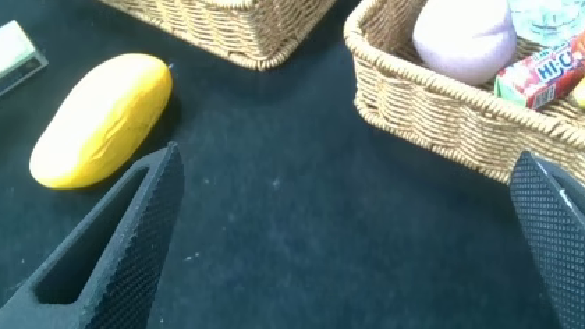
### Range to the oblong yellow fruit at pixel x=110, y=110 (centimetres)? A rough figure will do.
Approximately 31 centimetres

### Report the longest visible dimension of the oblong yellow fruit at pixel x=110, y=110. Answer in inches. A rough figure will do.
Approximately 5 inches

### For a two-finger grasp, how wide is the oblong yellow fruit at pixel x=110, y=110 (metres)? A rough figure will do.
Approximately 0.06 metres

